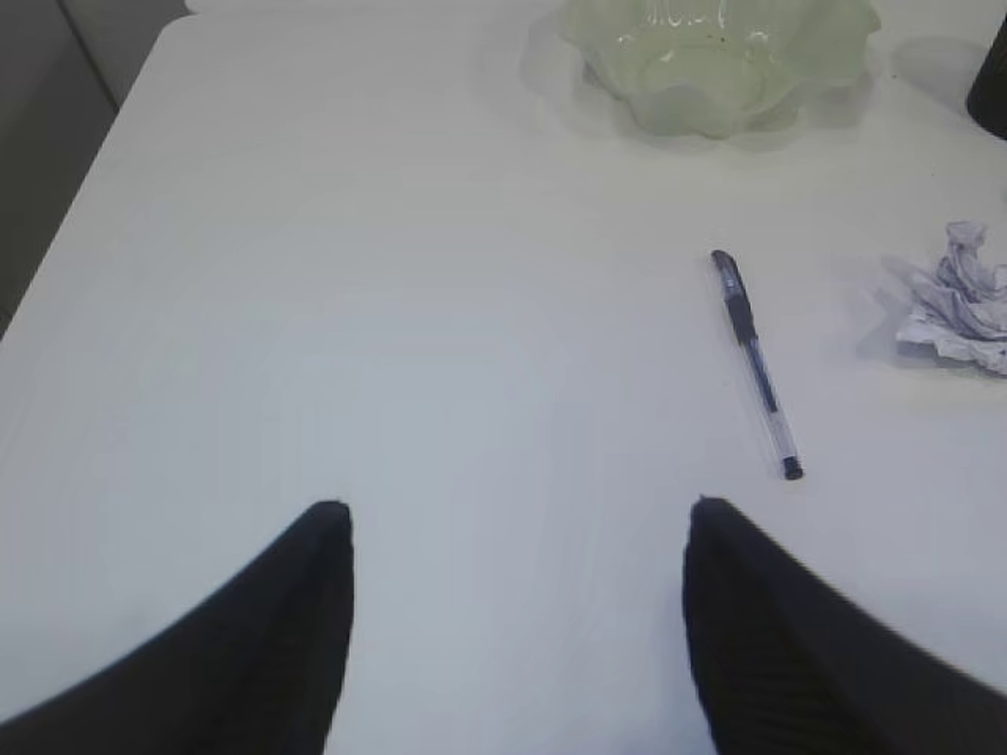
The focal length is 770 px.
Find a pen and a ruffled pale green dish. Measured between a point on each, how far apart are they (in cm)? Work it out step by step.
Pen: pixel (735, 298), depth: about 44.2 cm
Ruffled pale green dish: pixel (718, 69), depth: about 59.4 cm
Difference across the image: about 18.7 cm
Depth difference = 59.4 - 44.2 = 15.2 cm
Distance = sqrt(difference across the image^2 + depth difference^2) = sqrt(18.7^2 + 15.2^2) = 24.1 cm
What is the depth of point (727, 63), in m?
0.597
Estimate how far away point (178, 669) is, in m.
0.075
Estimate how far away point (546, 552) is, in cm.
36.0
